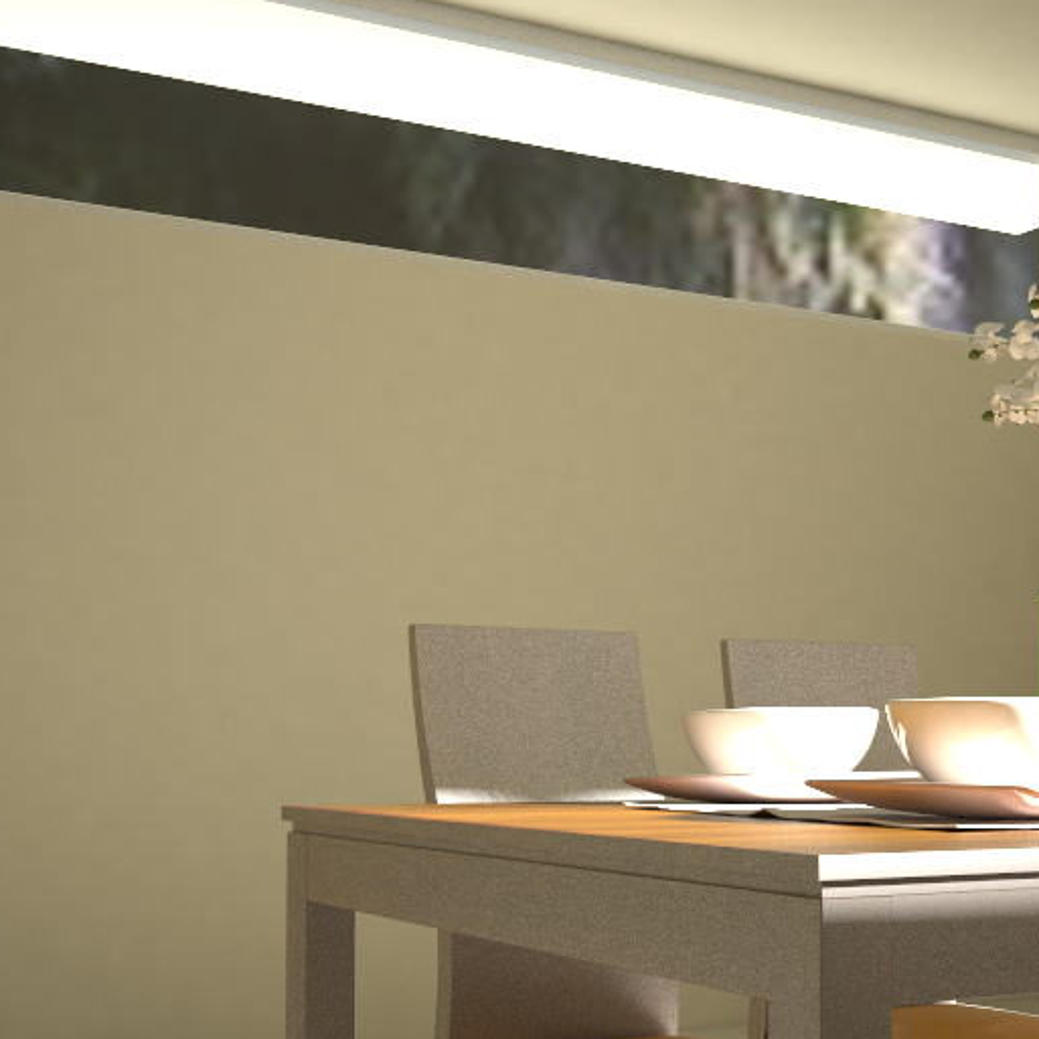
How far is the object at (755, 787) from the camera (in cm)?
212.5
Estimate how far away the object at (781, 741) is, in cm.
212.9
